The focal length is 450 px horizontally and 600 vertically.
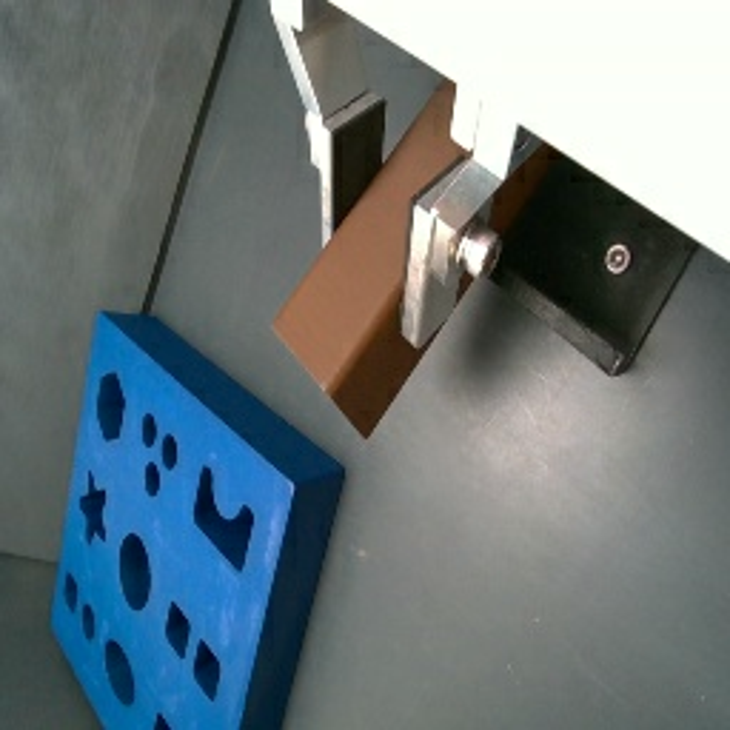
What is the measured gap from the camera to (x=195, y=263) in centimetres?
36.9

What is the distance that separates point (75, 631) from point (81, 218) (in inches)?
10.38

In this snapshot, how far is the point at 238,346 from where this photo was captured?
341 millimetres

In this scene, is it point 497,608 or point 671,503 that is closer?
point 671,503

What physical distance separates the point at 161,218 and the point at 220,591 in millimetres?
237

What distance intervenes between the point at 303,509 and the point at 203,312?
17.0 centimetres

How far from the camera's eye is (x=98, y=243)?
37.4 cm

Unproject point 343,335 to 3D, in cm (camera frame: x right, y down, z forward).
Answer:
(-0.4, -0.7, 12.9)

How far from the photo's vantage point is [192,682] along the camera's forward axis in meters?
0.293

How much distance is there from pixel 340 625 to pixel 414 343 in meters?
0.200

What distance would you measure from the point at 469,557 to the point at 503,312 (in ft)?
0.329

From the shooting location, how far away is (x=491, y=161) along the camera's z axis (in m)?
0.102

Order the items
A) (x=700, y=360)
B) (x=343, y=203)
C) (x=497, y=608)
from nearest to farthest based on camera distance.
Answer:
(x=343, y=203)
(x=700, y=360)
(x=497, y=608)

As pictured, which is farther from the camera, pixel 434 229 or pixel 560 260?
pixel 560 260

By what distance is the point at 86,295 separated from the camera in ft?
1.268

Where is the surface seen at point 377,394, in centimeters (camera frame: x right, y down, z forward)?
(0.7, 0.7, 15.4)

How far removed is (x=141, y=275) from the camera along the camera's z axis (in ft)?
1.272

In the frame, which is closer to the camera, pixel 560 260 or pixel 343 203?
pixel 343 203

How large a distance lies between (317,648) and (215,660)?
2.88 inches

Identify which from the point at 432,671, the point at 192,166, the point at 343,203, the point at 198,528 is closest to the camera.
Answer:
the point at 343,203

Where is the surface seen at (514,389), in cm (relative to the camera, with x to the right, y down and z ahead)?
(8.1, 0.8, 22.8)

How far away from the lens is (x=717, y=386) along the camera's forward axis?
0.600ft

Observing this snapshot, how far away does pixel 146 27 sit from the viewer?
330 millimetres
